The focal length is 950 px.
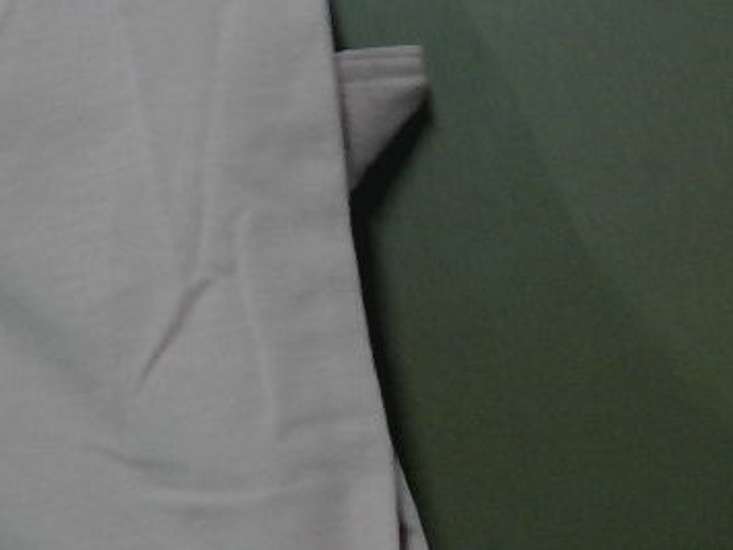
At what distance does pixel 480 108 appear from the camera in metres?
0.219

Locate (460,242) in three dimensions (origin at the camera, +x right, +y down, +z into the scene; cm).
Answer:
(2.1, -0.8, 22.1)

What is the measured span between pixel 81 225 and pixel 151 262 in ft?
0.072

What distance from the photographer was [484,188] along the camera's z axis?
0.220 m

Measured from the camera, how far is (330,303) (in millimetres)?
209

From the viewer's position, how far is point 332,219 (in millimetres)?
212

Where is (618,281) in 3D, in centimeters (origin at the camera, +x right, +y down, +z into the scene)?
(5.6, 0.1, 21.7)

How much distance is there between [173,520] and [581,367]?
9.7cm

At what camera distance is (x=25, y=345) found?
22.9cm

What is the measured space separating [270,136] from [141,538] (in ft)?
0.315

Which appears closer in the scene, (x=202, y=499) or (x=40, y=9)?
(x=202, y=499)

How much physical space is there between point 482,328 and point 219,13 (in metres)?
0.096

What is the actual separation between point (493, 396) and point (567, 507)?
0.030m

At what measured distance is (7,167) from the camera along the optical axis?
0.231m

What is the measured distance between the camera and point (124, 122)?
0.227 meters

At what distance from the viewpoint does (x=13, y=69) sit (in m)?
0.231

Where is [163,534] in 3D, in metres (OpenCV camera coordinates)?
(-0.045, 0.058, 0.210)

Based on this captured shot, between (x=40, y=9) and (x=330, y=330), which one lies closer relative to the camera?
(x=330, y=330)

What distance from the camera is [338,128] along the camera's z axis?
0.706ft

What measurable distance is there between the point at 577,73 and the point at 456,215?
0.041 m
